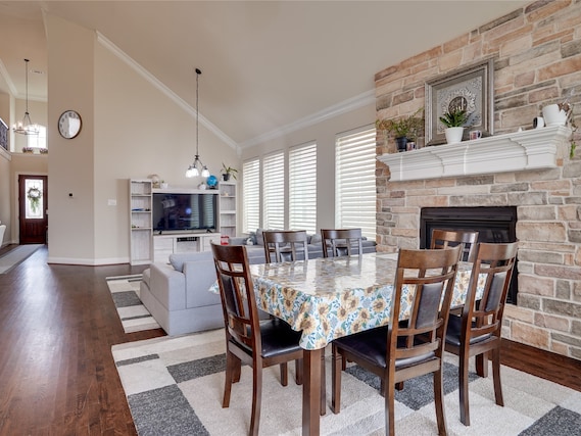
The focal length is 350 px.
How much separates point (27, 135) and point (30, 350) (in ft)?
36.7

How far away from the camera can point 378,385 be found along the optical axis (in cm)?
230

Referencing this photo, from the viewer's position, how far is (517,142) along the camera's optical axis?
9.96 ft

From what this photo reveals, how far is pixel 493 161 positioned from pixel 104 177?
683cm

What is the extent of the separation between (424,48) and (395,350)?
11.8 feet

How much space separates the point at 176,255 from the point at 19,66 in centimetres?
920

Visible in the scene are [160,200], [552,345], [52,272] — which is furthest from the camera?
[160,200]

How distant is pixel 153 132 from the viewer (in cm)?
764

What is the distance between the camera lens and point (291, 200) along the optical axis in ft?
22.7

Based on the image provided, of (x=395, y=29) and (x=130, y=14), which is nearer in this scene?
(x=395, y=29)

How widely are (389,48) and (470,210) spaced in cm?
213

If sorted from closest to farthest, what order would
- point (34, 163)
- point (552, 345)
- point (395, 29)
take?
point (552, 345) → point (395, 29) → point (34, 163)

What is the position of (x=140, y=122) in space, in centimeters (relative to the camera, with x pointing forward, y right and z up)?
(747, -330, 211)

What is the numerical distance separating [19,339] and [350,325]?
306cm

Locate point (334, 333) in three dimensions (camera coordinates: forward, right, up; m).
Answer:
(1.63, 0.20, -0.54)

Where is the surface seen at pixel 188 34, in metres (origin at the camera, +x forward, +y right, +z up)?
(5.54, -1.66, 2.98)

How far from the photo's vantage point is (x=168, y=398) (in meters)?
2.08

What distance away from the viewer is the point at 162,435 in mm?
1733

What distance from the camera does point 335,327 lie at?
5.32 ft

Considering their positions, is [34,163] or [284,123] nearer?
[284,123]

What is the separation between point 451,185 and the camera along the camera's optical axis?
3.73 metres

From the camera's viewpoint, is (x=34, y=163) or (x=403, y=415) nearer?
(x=403, y=415)

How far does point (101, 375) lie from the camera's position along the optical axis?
2.37m
